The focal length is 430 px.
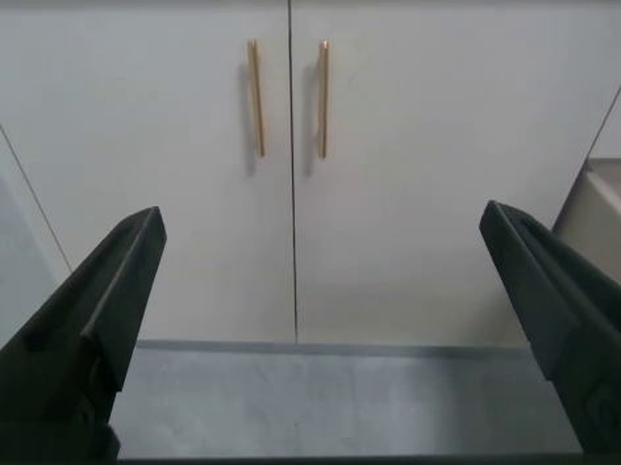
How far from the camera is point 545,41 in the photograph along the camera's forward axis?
501 mm

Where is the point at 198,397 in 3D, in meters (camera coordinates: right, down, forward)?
(-0.252, 0.370, 0.934)

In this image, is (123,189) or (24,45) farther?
(123,189)

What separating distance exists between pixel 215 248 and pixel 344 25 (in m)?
0.414

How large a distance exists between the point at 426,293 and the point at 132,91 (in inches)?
23.59

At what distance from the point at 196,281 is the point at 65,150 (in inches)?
12.48

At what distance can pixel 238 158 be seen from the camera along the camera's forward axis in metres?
0.610

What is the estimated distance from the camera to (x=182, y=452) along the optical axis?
82.3 centimetres

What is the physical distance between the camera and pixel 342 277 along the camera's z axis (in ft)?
2.549

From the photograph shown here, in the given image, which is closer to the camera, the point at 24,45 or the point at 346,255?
the point at 24,45

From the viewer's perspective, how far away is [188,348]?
1.023 meters

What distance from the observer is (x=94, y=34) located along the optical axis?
0.494 meters

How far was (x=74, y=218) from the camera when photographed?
26.99 inches

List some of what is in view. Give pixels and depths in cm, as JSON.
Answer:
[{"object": "cabinet doors", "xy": [282, 154], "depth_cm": 60.5}]

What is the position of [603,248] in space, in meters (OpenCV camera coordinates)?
(0.412, 0.023, 0.607)

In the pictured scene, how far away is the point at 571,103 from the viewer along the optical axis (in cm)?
55.2

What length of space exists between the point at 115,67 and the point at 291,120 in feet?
0.759

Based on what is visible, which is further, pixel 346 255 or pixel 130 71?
pixel 346 255
